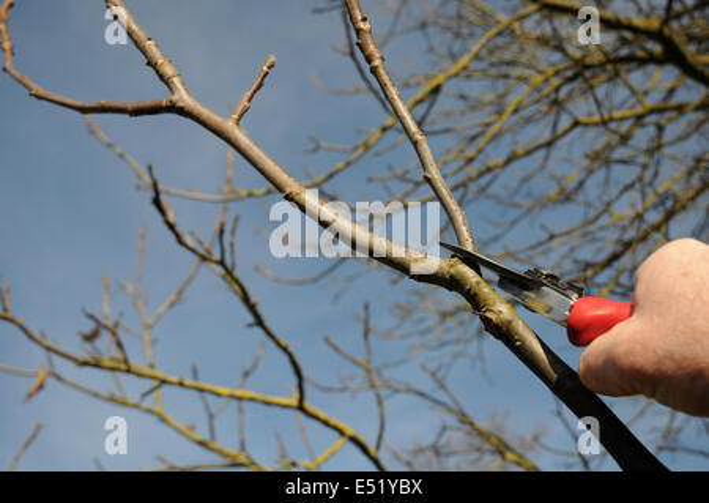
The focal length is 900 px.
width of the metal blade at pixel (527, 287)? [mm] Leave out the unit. 24
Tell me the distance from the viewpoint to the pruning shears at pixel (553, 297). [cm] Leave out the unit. 58.9
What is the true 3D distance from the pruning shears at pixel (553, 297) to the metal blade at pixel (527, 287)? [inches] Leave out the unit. 0.8
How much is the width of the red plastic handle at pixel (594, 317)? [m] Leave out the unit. 0.026
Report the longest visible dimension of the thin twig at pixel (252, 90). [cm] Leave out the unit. 5.6
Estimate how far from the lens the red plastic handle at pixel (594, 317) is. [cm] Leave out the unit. 56.4
